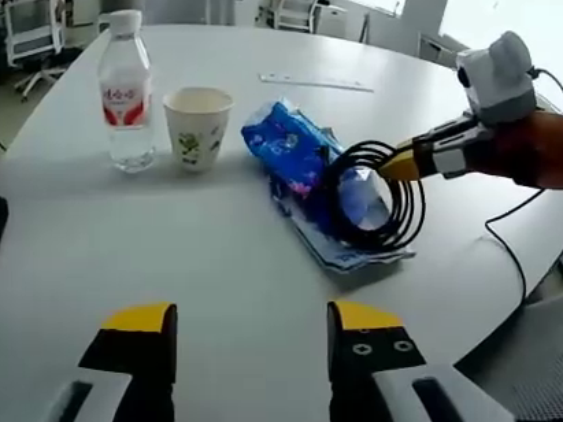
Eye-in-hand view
estimated width of the paper cup: 59 millimeters.
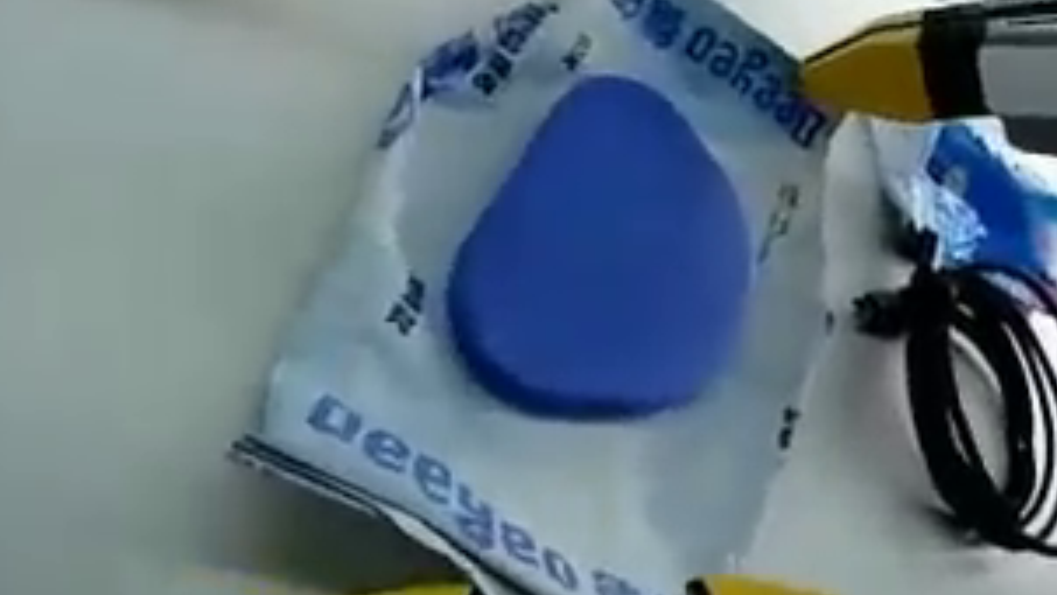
estimated width of the blue disc: 72 millimeters.
